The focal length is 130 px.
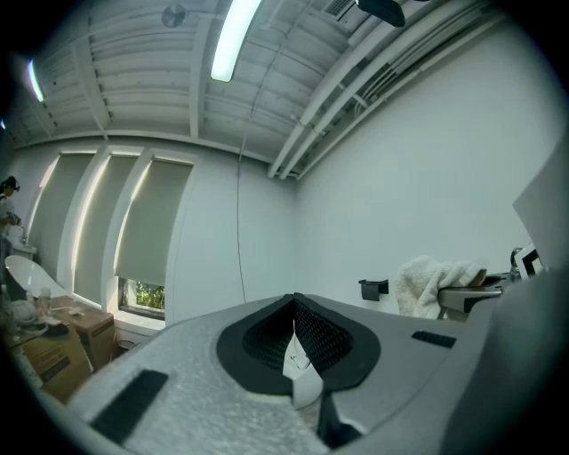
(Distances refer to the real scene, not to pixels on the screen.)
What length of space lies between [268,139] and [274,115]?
1.222 feet

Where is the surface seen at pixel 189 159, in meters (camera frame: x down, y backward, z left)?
(-0.935, -1.463, 1.340)

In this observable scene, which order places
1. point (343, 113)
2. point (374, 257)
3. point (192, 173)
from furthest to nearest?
point (192, 173)
point (343, 113)
point (374, 257)

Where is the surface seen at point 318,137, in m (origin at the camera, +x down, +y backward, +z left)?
(-1.230, -1.585, -0.408)

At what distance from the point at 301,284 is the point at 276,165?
5.088 feet

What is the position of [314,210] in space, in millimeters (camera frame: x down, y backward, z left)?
(-214, -1562, -306)

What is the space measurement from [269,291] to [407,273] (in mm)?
1527

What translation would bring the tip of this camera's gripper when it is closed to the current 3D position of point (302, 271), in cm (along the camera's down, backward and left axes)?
(48.0, -148.6, -16.7)

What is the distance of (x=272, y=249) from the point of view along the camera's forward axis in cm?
164.3

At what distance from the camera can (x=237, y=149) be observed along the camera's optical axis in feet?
5.128

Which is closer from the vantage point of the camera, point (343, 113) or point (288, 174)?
point (343, 113)

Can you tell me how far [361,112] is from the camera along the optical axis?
95.1cm

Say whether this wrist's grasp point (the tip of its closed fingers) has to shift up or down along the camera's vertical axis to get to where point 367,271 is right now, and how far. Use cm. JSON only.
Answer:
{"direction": "down", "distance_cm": 26.5}

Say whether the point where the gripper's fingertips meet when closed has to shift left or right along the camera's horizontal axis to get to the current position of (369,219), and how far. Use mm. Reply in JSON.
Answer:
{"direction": "right", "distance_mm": 605}

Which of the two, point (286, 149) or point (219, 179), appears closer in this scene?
point (286, 149)

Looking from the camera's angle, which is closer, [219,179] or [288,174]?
[219,179]

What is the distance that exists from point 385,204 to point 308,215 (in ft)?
3.132

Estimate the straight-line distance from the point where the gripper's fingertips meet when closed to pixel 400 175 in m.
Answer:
1.055

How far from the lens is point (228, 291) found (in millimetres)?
1306

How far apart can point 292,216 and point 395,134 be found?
4.879 ft

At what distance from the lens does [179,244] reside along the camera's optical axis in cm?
119.6

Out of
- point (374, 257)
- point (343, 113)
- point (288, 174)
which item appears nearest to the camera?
point (374, 257)

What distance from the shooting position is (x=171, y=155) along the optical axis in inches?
52.33

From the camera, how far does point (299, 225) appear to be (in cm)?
183.0

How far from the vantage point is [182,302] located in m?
1.066

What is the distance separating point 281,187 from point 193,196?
1.197 m

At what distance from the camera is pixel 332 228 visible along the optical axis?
1258mm
